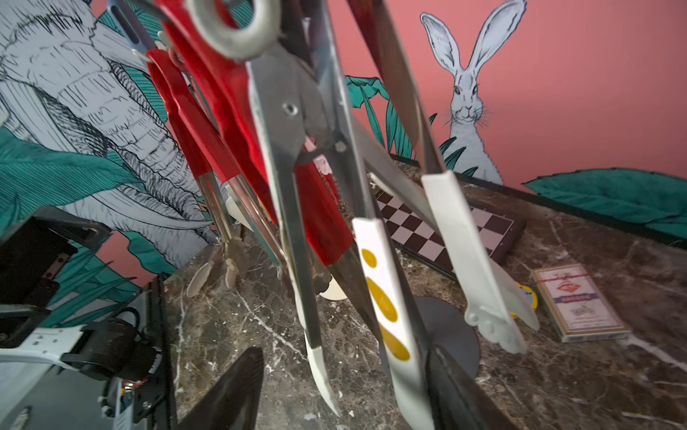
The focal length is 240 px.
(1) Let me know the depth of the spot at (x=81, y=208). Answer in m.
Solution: 0.603 meters
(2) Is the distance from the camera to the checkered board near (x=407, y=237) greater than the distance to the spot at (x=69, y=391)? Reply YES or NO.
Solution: NO
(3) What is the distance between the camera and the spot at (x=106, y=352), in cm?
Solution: 43.7 centimeters
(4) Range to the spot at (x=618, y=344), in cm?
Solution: 28.4 centimeters
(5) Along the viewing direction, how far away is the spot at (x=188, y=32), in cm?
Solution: 7.7 centimeters
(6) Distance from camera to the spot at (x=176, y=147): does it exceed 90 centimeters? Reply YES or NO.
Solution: NO
